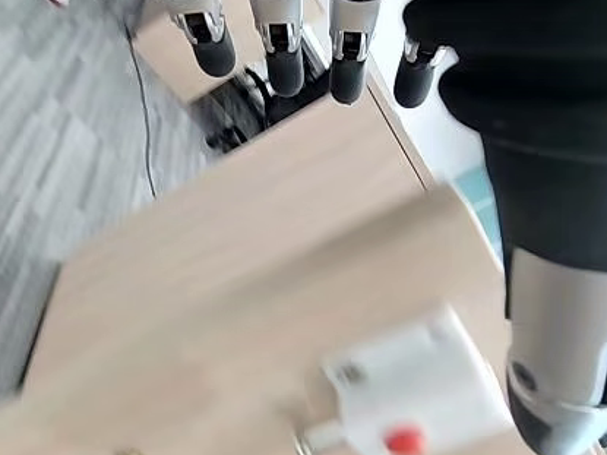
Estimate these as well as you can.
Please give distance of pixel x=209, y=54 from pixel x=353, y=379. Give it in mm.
126
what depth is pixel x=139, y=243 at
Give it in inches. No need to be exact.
34
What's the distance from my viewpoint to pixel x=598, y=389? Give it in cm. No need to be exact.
6
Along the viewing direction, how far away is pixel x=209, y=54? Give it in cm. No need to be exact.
17
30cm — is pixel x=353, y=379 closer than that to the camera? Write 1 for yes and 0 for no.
1
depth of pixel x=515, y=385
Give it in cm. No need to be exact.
7
